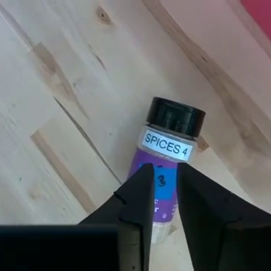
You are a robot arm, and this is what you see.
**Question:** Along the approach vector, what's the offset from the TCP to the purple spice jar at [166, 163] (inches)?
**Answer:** roughly 2.6 inches

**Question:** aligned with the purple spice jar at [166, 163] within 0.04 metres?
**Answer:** yep

